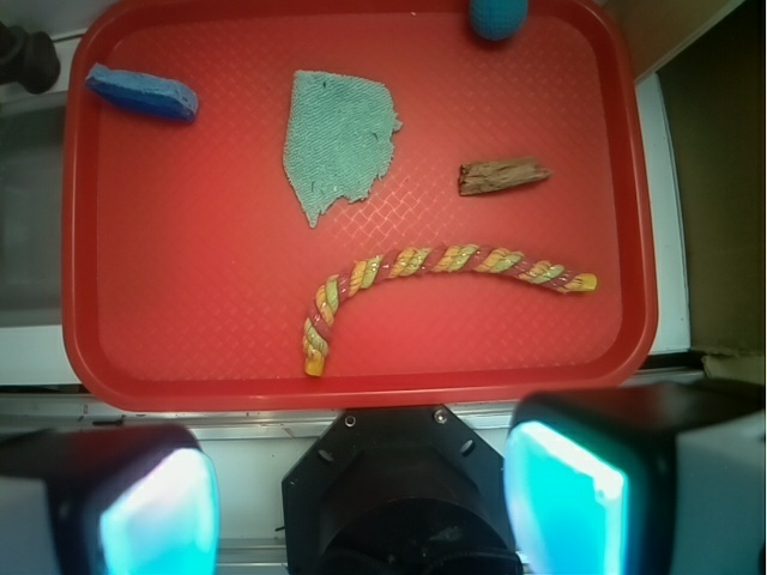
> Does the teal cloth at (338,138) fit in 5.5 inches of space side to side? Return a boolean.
true
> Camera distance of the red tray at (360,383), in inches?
10.2
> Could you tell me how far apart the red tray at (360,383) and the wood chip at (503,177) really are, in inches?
6.7
